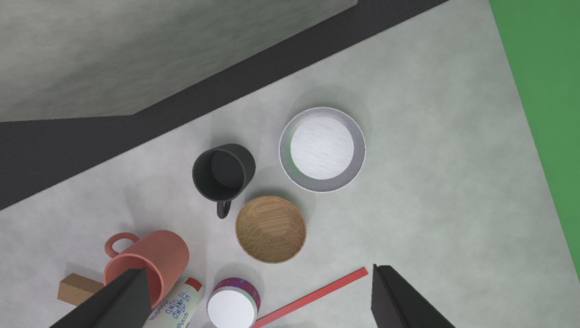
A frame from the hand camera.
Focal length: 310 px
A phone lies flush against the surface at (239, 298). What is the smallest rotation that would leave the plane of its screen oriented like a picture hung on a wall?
90°.
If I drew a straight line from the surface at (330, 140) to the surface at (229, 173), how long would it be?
16 centimetres.
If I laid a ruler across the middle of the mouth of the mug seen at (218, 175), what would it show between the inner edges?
7 centimetres.
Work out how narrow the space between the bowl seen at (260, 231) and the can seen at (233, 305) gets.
6 centimetres.
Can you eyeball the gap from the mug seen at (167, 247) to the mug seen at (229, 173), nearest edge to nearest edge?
10 centimetres.
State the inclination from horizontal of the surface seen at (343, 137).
0°.
